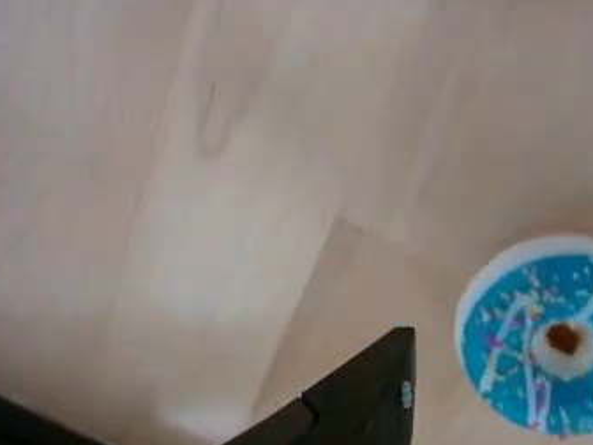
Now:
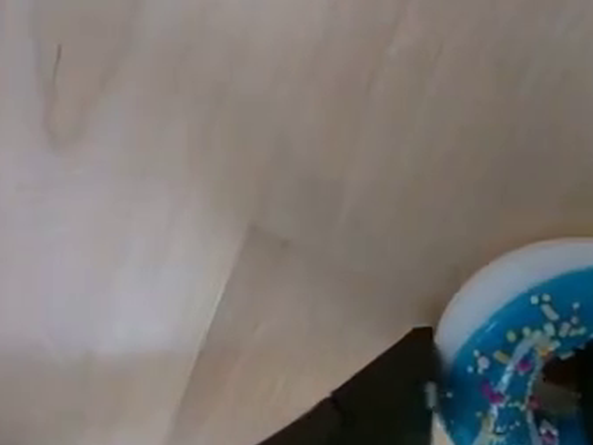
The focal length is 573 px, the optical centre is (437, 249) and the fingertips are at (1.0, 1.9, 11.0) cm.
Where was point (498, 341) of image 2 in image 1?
[496, 299]
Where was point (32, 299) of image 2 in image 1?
[175, 274]
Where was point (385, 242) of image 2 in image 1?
[433, 229]
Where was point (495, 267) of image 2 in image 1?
[506, 251]
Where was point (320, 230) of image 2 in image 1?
[386, 219]
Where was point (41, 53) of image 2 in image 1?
[201, 89]
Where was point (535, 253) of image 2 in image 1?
[534, 242]
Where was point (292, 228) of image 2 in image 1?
[367, 217]
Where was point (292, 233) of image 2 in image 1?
[366, 222]
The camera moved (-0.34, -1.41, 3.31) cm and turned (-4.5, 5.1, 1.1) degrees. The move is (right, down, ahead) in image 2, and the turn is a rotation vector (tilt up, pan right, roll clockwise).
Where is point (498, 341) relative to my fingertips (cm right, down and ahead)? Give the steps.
Same point in image 1: (496, 299)
Lens distortion: small
With the camera's turn undone = (496, 299) rotated by (4.5, -5.1, -1.1) degrees = (445, 253)
Shift in y = 253 - 341 = -88 px
Pixels from centre = 253 - 249 = 4 px
Depth = (focal length × move down - pixels from centre × move ahead) / shift = (573 × (-1.41) - 4 × 3.31) / (-88) = (-807.93 - 13.24) / (-88) = -821.17 / (-88) = 9.3 cm
Right of the camera = (x - centre x) × depth / focal length = (498 - 437) × 9.3 / 573 = 1.0 cm
Down from the camera = (y - centre y) × depth / focal length = (341 - 249) × 9.3 / 573 = 1.5 cm
Offset = (right, down, depth) - fingertips = (1.0, 1.5, 9.3) - (1.0, 1.9, 11.0) = (0.0, -0.4, -1.7) cm
Would the fingertips close on that exact spot? yes
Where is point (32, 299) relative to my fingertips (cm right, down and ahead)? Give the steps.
Same point in image 1: (175, 274)
Lens distortion: small
With the camera's turn undone = (175, 274) rotated by (4.5, -5.1, -1.1) degrees = (111, 235)
Shift in x = 111 - 32 = 79 px
Pixels from centre = 111 - 437 = -326 px
Depth = (focal length × move right - pixels from centre × move ahead) / shift = (573 × (-0.34) - (-326) × 3.31) / 79 = (-194.82 - (-1079.06)) / 79 = 884.24 / 79 = 11.2 cm
Right of the camera = (x - centre x) × depth / focal length = (32 - 437) × 11.2 / 573 = -7.9 cm
Down from the camera = (y - centre y) × depth / focal length = (299 - 249) × 11.2 / 573 = 1.0 cm
Offset = (right, down, depth) - fingertips = (-7.9, 1.0, 11.2) - (1.0, 1.9, 11.0) = (-8.9, -0.9, 0.2) cm
Would the fingertips close on that exact spot? no
